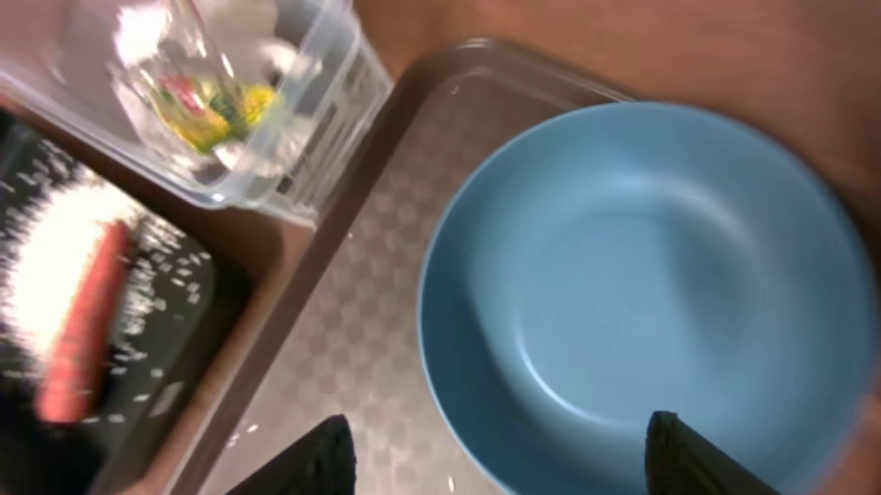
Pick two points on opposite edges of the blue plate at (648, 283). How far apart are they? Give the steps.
True span ≈ 20.3 cm
Edges: (426, 370), (866, 261)
Span in the image = √((866 − 426)² + (370 − 261)²) = 453 px
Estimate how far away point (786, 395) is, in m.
0.231
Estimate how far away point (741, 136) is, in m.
0.234
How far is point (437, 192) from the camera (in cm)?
30.9
